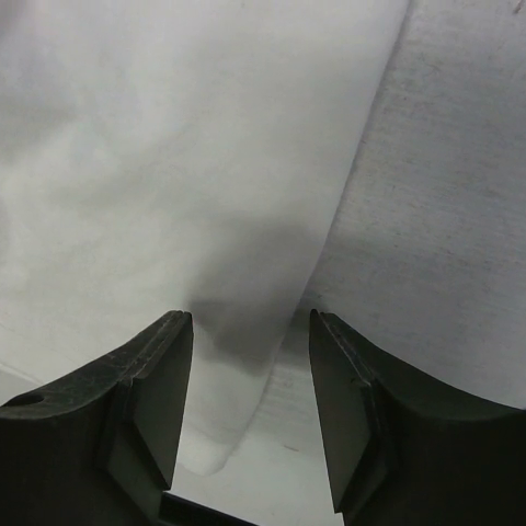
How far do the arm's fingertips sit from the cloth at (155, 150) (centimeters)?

6.2 cm

